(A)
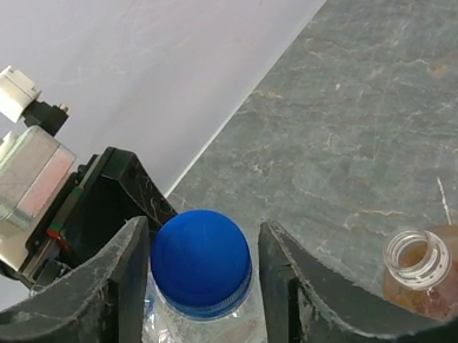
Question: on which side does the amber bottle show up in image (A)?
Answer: Right.

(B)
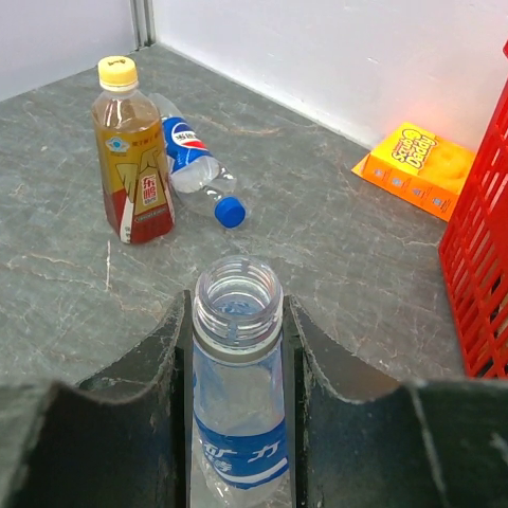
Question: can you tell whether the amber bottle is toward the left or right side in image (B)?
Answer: Left.

